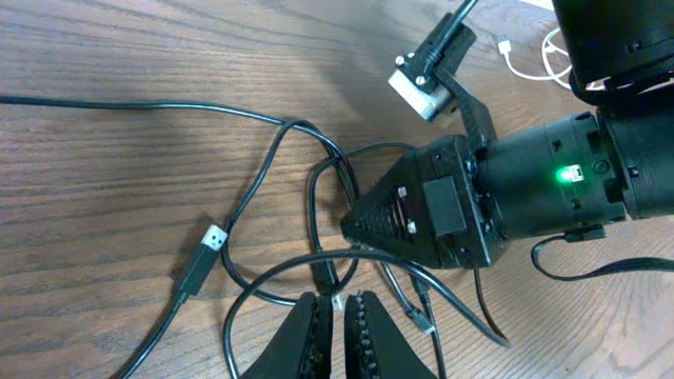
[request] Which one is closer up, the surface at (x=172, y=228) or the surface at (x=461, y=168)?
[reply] The surface at (x=461, y=168)
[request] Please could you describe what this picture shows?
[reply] The picture shows several dark cables with plugs lying loosely on a wood-grain surface, with a black robot arm bearing a green light on the right, a white cable in the upper right, and dark gripper fingers at the bottom edge.
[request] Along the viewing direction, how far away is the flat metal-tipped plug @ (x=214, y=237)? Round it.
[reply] 0.20 m
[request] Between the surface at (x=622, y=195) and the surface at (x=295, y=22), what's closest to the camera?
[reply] The surface at (x=622, y=195)
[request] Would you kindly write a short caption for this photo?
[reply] A black robot arm with a green light reaches over tangled cables on a wooden surface.
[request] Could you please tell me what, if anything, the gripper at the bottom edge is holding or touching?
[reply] Nothing clearly held; its tips are near a cable connector.
